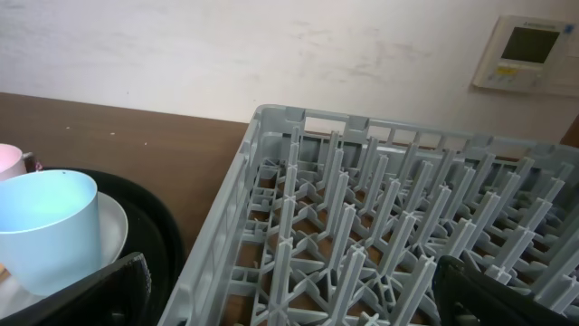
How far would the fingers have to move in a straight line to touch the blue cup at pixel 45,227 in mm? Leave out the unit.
202
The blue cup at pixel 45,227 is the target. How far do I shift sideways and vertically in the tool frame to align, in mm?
left: 170, then down: 56
